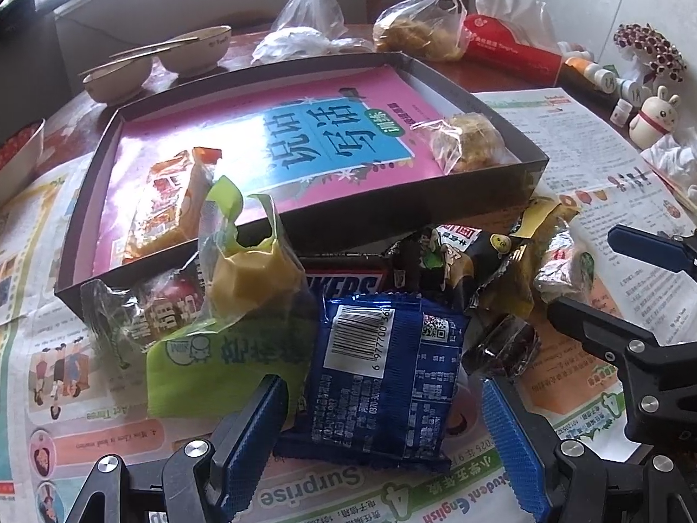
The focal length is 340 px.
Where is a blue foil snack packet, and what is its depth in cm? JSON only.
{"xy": [375, 404], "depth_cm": 11.2}
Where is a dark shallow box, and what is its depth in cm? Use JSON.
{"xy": [354, 221], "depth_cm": 16.3}
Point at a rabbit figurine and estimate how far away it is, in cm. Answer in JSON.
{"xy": [646, 135], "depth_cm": 35.1}
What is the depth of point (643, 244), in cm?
16.1
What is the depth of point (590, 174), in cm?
28.1
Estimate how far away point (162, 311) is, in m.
0.11
